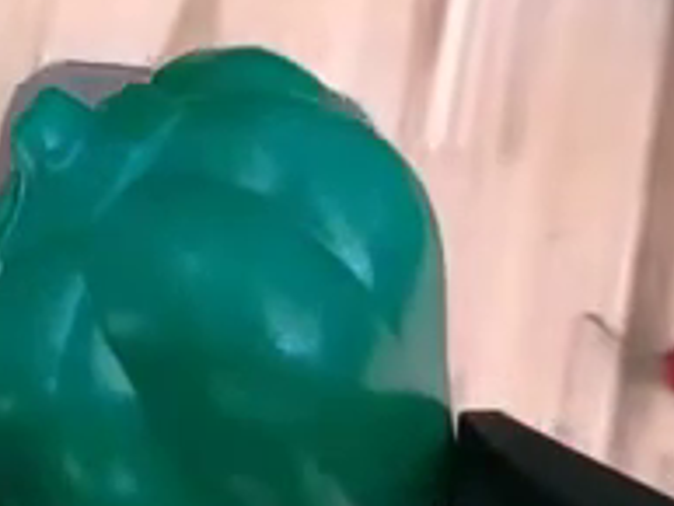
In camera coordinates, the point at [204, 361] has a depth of 86 mm.
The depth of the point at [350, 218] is 96 mm.
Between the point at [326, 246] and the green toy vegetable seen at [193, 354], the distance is 15 mm.
